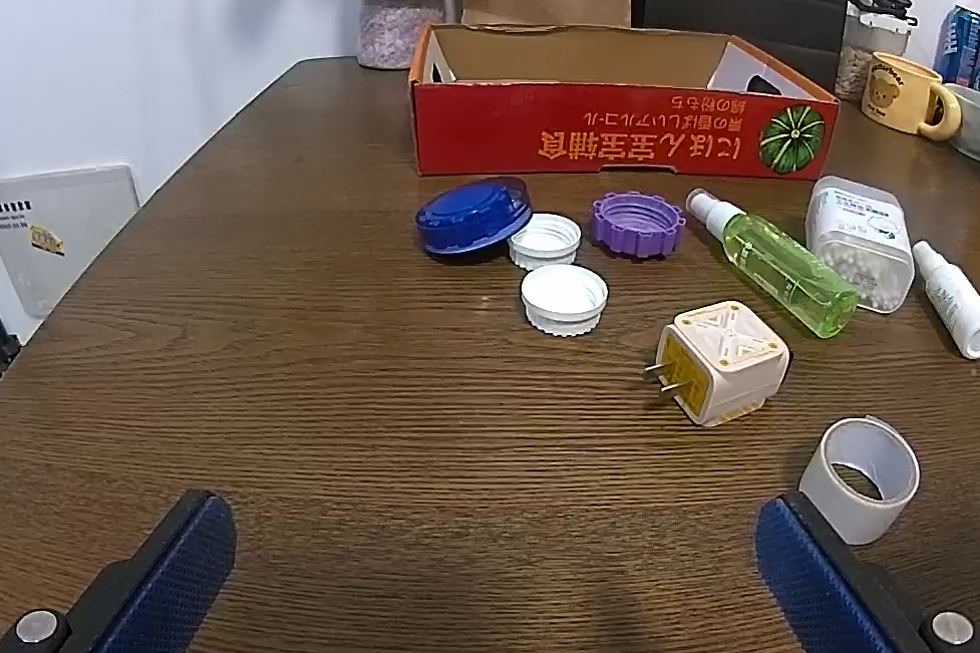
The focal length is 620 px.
Query: Is it false that the blue lid is closer to the camera than the white tape roll?
Result: yes
Query: Adding atmospheric haze in post, where far objects fade toward gray, which of the blue lid or the white tape roll would keep more of its original color?
Result: the white tape roll
Query: Rotate the picture 270 degrees clockwise. Does the white tape roll end up below or above the blue lid?
Result: above
Query: If the blue lid tows the white tape roll behind it, which way is the pair heading in the image, left or right?
Result: left
